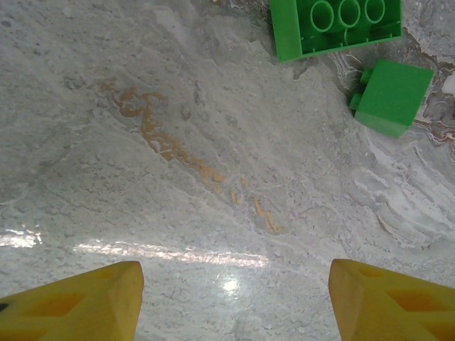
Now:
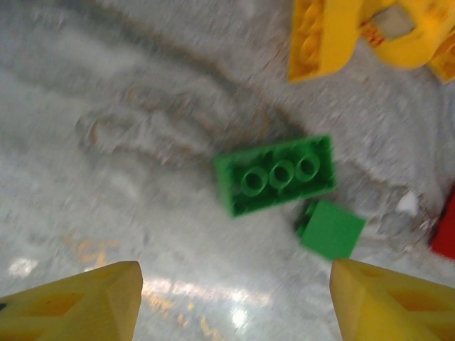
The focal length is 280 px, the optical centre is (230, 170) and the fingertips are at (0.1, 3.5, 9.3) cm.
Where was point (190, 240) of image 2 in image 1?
[244, 101]
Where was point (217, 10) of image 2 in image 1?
out of view
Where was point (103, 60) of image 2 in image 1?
out of view
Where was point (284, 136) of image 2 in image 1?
out of view
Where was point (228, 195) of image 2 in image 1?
[295, 30]
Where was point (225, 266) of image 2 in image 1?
[278, 137]
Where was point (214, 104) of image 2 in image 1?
out of view
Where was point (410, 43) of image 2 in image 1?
out of view
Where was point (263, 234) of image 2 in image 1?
[317, 103]
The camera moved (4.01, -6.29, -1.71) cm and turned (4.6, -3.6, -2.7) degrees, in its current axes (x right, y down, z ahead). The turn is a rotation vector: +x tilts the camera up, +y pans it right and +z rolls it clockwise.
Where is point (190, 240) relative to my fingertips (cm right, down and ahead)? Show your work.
Same point in image 1: (244, 101)
Lens distortion: small
With the camera's turn undone = (244, 101) rotated by (-4.6, 3.6, 2.7) degrees = (264, 125)
Shift in y = 125 - 240 = -115 px
Pixels from centre = 125 - 170 = -45 px
Depth = (focal length × move down - pixels from centre × move ahead) / shift = (280 × (-6.29) - (-45) × (-1.71)) / (-115) = (-1761.2 - 76.95) / (-115) = -1838.15 / (-115) = 16.0 cm
Right of the camera = (x - centre x) × depth / focal length = (190 - 230) × 16.0 / 280 = -2.3 cm
Down from the camera = (y - centre y) × depth / focal length = (240 - 170) × 16.0 / 280 = 4.0 cm
Offset = (right, down, depth) - fingertips = (-2.3, 4.0, 16.0) - (0.1, 3.5, 9.3) = (-2.4, 0.5, 6.7) cm
Between the fingers? no
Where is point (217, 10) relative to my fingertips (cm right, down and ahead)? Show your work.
Same point in image 1: out of view, so can't triangulate
Depth by eye ≈ 14.6 cm
Right of the camera ≈ -0.7 cm
Down from the camera ≈ -8.5 cm
Offset = (right, down, depth) - fingertips = (-0.7, -8.5, 14.6) - (0.1, 3.5, 9.3) = (-0.8, -12.0, 5.3) cm
Between the fingers? no
